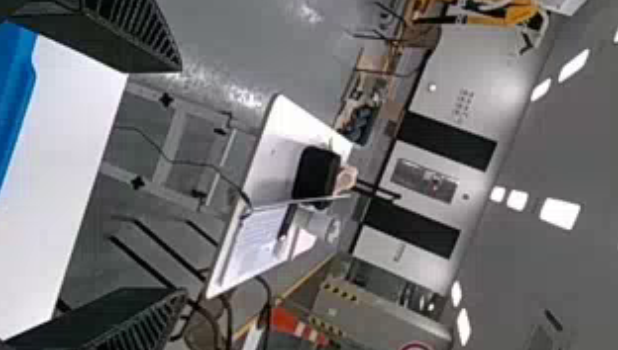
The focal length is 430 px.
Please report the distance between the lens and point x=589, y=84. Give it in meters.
about 5.650 meters
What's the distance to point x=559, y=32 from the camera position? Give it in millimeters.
about 8636 millimeters
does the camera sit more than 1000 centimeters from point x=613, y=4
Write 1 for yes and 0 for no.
0
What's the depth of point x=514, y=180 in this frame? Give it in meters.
about 7.793 meters
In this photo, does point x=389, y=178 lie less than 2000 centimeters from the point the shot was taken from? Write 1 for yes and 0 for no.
1
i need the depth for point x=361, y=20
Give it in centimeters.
about 416.2 centimeters
